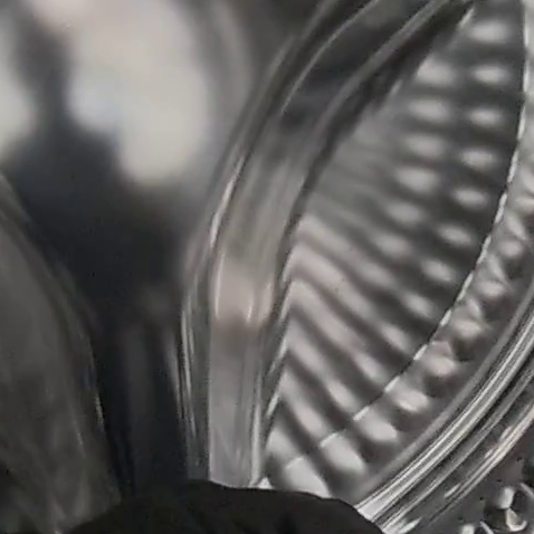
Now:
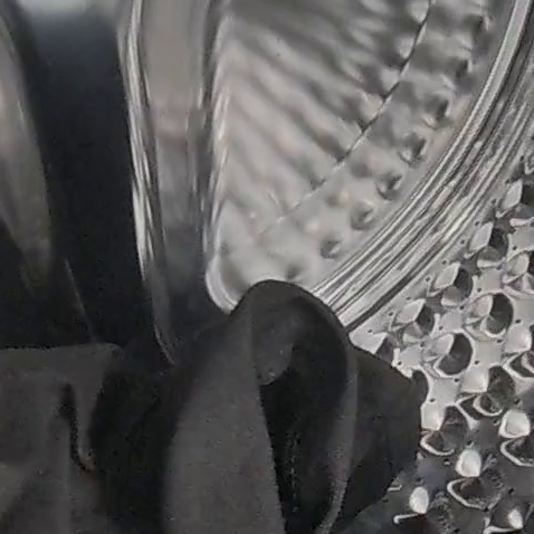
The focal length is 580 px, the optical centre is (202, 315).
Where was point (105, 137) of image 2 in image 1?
[142, 382]
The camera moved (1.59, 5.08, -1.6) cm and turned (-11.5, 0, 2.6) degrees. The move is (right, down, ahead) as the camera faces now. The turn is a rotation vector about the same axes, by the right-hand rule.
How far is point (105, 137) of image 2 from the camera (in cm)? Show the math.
In image 1: (142, 382)
Lens distortion: small
Corrected for the turn = (142, 382) rotated by (11.5, 0, -2.6) degrees = (143, 268)
Parallax in y = 268 - 137 = 131 px
Pixels from centre = 268 - 315 = -47 px
Depth = (focal length * move down - pixels from centre * move ahead) / parallax = (580 * 5.08 - (-47) * (-1.6)) / 131 = (2946.4 - 75.2) / 131 = 2871.2 / 131 = 21.9 cm
